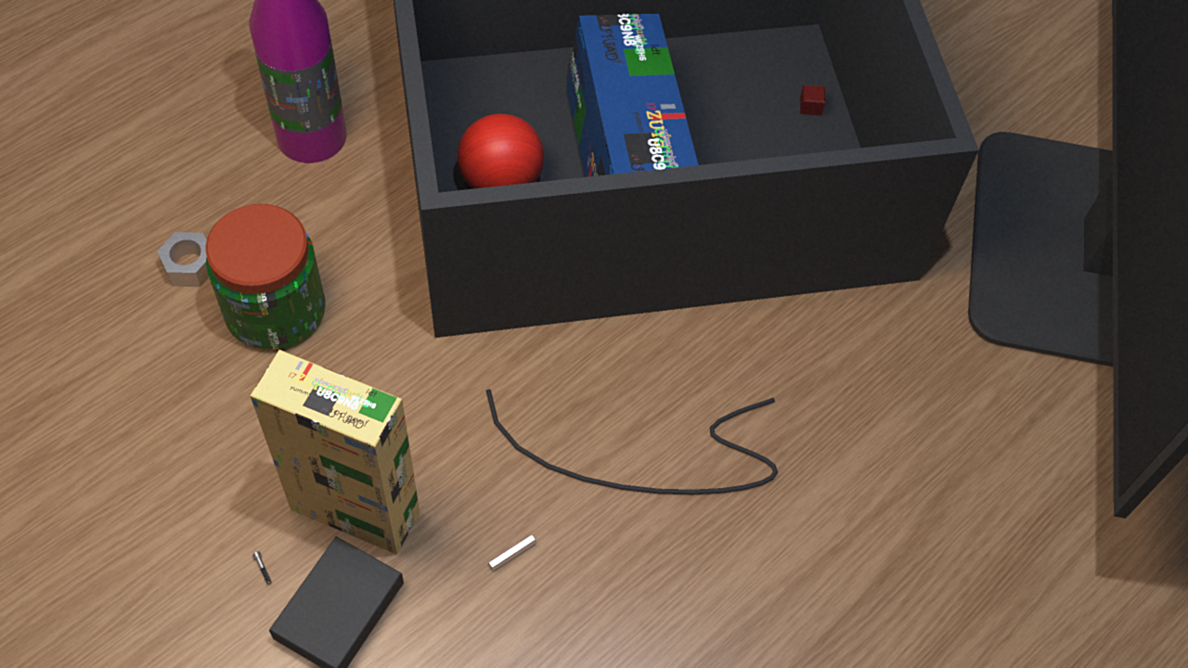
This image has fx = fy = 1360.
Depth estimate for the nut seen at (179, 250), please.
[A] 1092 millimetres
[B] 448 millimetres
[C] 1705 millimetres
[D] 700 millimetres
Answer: A
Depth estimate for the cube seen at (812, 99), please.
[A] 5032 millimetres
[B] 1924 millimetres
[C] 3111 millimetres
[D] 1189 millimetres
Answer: D
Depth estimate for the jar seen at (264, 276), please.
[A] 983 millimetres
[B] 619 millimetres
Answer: A
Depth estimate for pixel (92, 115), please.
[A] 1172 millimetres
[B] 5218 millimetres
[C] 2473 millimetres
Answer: A
